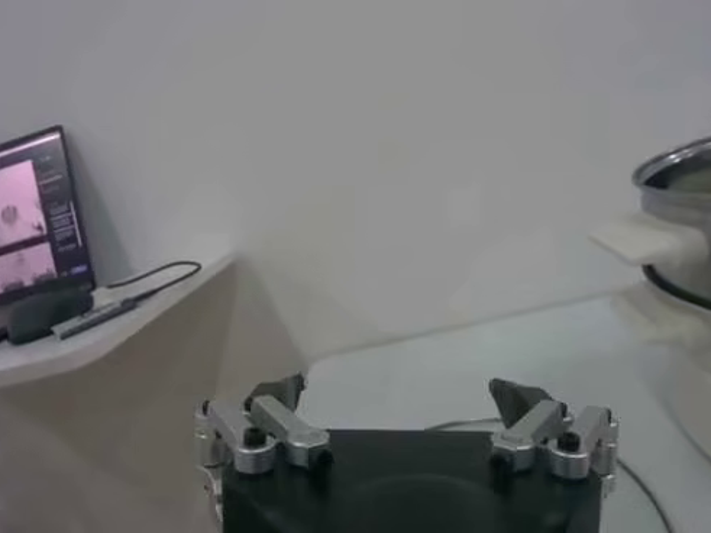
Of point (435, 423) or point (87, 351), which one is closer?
point (87, 351)

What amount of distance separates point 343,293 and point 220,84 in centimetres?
35.8

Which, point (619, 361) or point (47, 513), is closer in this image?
point (619, 361)

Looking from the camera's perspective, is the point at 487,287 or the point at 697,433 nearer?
the point at 697,433

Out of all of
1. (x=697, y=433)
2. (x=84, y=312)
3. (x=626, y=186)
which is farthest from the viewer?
(x=626, y=186)

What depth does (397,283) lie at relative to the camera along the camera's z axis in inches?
28.57

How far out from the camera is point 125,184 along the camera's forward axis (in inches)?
30.85

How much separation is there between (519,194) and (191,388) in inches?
25.06

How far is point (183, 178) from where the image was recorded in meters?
0.760

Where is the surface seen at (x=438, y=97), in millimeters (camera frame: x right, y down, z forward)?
(114, -230, 651)

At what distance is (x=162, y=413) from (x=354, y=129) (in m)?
0.610

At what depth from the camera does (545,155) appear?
2.097 ft

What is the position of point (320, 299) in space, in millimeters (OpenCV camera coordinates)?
(-54, 51, 759)

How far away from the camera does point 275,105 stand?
2.302ft

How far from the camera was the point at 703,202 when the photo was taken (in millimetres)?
277

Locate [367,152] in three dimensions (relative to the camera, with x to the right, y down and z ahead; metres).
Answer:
(0.018, -0.163, 0.690)

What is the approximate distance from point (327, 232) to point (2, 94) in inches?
22.54

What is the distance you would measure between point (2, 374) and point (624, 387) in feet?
1.950

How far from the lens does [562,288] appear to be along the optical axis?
67.4cm

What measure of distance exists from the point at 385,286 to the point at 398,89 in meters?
0.283

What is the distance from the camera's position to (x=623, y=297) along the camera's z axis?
375 mm

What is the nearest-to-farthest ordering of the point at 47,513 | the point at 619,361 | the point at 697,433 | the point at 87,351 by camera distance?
the point at 697,433
the point at 87,351
the point at 619,361
the point at 47,513

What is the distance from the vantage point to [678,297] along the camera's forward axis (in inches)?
12.23
